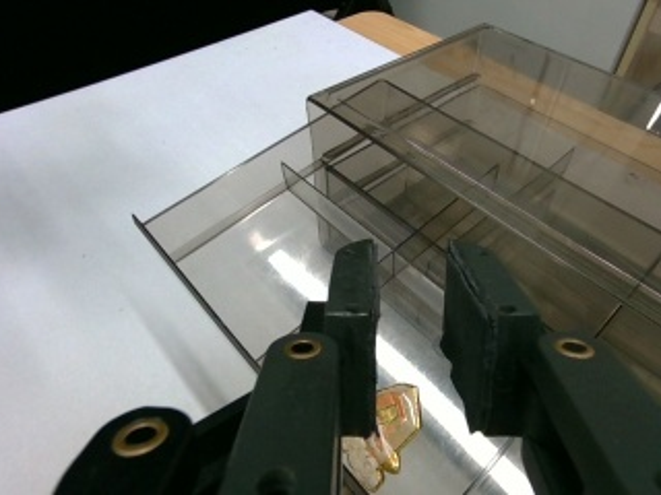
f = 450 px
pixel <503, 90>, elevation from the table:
73 millimetres
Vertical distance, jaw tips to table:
126 millimetres
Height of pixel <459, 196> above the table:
101 millimetres
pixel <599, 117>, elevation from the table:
82 millimetres
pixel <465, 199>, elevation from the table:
101 millimetres
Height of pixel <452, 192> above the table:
100 millimetres
